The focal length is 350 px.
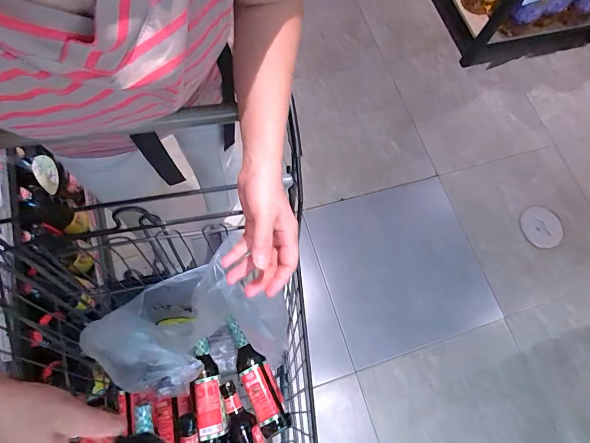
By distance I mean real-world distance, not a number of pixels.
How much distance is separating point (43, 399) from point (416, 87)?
5.146ft

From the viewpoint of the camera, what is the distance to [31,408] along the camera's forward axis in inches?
12.33

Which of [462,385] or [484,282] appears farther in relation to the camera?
[484,282]

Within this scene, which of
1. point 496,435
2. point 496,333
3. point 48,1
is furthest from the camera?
point 496,333

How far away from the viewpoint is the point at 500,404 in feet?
3.719

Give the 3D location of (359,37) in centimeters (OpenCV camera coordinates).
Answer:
(29.3, -83.4, 158.8)

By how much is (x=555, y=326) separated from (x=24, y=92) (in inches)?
60.23

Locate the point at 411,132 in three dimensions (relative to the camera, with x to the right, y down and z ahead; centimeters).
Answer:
(47.0, -35.8, 141.3)

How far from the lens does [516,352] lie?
119.3 cm

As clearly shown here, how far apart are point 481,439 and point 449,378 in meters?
0.186

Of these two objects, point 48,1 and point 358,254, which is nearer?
point 48,1

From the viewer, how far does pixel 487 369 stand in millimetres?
1173

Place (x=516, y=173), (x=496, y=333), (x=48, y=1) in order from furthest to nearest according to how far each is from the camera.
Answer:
(x=516, y=173)
(x=496, y=333)
(x=48, y=1)

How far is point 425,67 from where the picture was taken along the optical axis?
60.01 inches

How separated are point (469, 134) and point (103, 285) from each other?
4.819ft

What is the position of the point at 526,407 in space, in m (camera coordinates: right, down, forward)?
(0.748, 0.600, 1.133)

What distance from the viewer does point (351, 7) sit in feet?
5.309

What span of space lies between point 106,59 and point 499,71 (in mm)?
1690

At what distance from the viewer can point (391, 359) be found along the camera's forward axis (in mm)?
1166

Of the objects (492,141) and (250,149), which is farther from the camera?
(492,141)

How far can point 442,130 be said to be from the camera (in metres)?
1.456

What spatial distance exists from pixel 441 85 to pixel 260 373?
1.372 metres

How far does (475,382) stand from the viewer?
1154 mm
